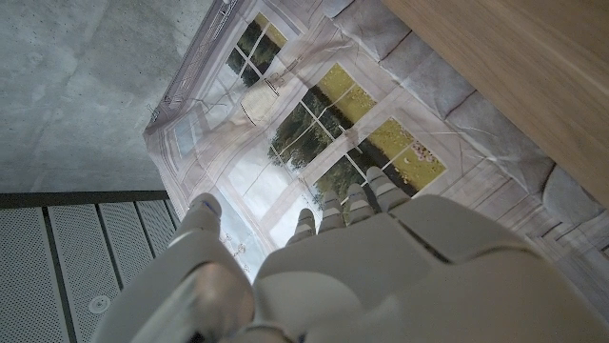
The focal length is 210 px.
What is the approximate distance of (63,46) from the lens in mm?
689

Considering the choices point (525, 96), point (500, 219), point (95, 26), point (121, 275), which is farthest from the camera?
point (121, 275)

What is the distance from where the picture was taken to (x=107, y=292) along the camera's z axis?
99.5cm

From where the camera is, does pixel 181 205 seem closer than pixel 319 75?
No

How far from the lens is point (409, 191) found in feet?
1.344

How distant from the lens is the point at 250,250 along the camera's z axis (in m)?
0.588

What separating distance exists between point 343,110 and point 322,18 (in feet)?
0.874

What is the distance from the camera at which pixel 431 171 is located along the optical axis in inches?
16.06

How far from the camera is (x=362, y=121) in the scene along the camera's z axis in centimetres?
48.1

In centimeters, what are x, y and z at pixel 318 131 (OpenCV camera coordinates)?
(4.4, -10.0, 51.3)

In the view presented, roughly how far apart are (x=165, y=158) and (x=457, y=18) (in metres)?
0.866

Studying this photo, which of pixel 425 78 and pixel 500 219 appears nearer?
pixel 500 219

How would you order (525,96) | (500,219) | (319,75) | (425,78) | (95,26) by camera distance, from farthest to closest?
(95,26) > (319,75) > (425,78) > (500,219) > (525,96)

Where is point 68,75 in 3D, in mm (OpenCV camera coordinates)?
(-825, -331, 755)

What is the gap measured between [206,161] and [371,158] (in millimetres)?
491

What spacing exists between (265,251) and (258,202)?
12.2cm

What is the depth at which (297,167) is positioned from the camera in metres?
0.507

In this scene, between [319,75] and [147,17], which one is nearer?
[319,75]

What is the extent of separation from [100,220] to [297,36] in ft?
4.324

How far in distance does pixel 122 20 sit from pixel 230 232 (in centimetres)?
76.2

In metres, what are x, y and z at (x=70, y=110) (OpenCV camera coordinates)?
(-0.908, -0.243, 0.838)

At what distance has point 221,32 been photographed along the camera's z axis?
75.2 cm

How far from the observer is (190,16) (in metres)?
0.810
